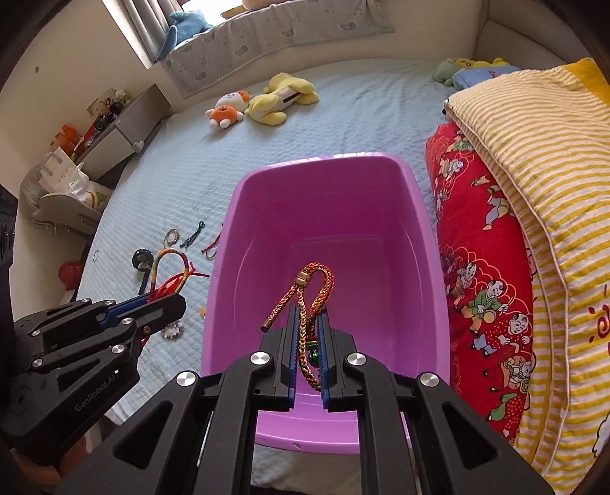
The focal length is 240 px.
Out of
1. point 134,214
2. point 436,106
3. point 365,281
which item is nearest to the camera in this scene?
point 365,281

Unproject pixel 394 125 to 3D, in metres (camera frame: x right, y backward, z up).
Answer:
(0.254, -0.566, 0.393)

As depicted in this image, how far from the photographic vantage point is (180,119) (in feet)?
3.15

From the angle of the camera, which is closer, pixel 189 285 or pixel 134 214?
pixel 189 285

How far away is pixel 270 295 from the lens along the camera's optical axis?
398 mm

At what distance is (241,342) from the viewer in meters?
0.29

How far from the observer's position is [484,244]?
0.21m

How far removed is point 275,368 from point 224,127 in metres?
0.90

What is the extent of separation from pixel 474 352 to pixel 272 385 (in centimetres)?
22.8

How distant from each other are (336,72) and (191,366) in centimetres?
118.3

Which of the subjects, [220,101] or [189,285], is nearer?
[189,285]

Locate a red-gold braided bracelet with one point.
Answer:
(315, 284)

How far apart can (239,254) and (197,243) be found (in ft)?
0.98

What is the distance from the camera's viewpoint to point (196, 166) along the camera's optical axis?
70.1 centimetres

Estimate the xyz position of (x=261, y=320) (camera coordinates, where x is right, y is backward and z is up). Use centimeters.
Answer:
(-7.1, -35.7, -9.6)

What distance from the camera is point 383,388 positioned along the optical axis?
2.54 inches

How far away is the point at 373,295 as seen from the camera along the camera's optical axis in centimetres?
40.0

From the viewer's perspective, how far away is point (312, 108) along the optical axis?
68.6 cm
